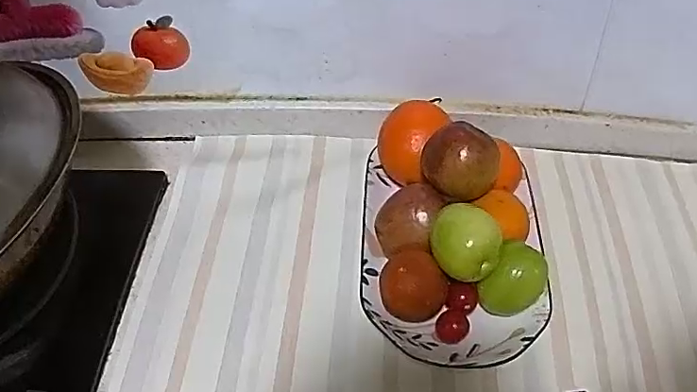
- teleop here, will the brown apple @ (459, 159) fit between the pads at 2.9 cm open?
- no
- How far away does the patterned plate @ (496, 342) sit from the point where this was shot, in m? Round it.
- That's 0.44 m.
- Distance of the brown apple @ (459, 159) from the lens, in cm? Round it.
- Around 45 cm.
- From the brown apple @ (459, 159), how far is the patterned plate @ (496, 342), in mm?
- I get 149 mm.
